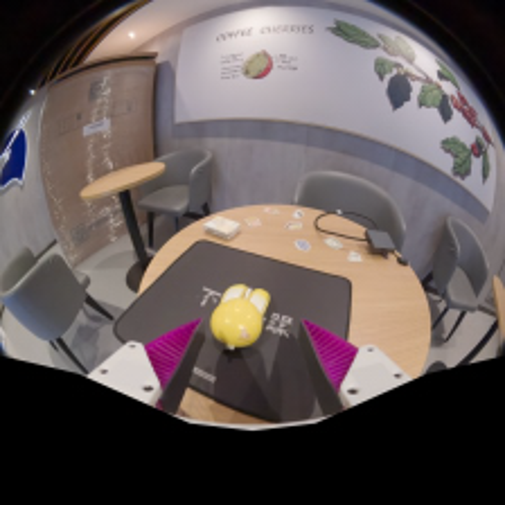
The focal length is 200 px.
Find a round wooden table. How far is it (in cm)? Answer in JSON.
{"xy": [271, 228], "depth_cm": 44.2}
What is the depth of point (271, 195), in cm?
153.1
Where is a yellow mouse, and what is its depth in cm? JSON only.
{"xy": [237, 323], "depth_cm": 20.0}
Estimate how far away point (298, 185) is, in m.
0.908
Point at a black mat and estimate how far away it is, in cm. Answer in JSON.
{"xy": [316, 294], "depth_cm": 28.8}
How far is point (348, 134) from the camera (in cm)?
100.4
